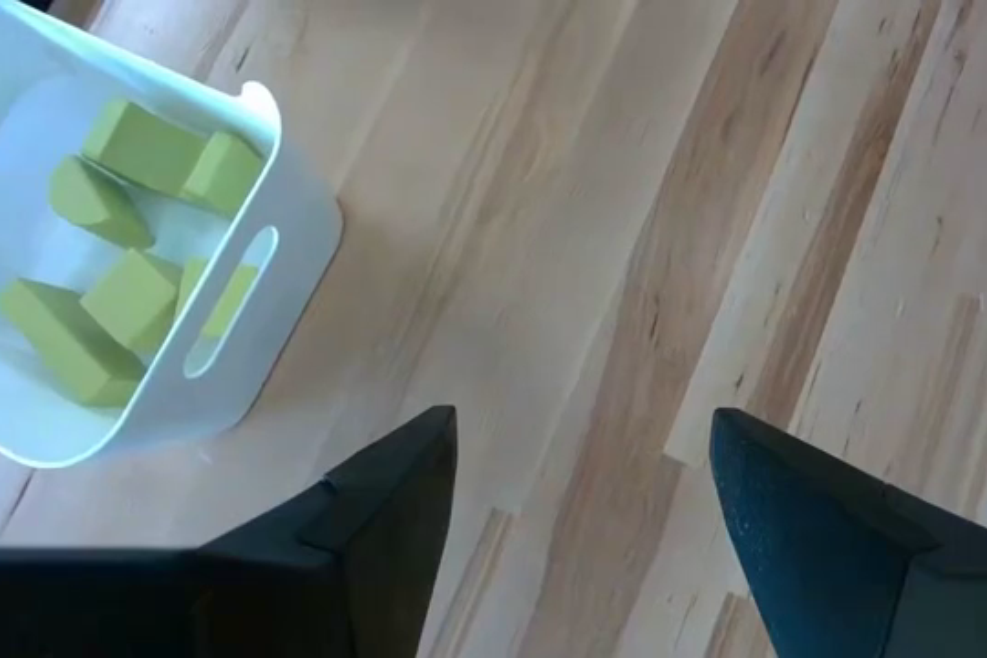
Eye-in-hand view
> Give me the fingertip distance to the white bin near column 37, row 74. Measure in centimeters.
33.8cm away.
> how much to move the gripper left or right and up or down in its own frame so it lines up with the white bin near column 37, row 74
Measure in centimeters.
Go 25.3cm left and 7.7cm up.
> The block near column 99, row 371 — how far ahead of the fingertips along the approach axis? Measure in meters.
Something like 0.111m.
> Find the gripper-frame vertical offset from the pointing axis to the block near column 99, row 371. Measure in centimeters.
Go 3.6cm down.
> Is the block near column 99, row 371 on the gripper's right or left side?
The answer is left.
